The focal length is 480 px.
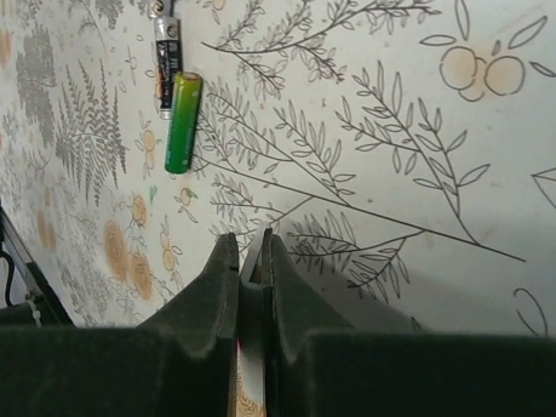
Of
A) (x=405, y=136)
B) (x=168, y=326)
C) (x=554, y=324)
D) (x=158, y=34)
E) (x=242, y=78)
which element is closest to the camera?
(x=168, y=326)

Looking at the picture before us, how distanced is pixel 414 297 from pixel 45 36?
362 millimetres

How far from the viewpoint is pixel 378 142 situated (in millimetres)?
126

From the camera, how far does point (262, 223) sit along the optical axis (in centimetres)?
17.2

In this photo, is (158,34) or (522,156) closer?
(522,156)

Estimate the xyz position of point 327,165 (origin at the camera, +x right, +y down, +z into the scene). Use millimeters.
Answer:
(15, -13, 141)

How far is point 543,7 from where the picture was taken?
0.090 meters

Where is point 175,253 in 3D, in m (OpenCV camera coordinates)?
(-0.051, 0.022, 0.233)

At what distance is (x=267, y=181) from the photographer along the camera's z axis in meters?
0.166

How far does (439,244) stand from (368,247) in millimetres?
22

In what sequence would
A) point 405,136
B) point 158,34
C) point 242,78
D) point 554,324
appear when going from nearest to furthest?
point 554,324
point 405,136
point 242,78
point 158,34

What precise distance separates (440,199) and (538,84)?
1.30 inches

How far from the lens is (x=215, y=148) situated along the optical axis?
189mm

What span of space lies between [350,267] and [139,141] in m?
0.150

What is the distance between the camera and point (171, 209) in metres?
0.229

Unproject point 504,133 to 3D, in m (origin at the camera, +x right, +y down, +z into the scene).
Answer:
(0.047, -0.016, 0.100)

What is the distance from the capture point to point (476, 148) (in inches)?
4.13

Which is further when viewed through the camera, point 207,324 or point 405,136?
point 405,136

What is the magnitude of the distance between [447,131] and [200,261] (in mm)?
134

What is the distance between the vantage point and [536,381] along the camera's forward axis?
0.109 ft

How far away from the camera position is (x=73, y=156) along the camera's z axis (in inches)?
13.69

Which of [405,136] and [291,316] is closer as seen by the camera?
[291,316]

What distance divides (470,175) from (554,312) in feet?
0.105
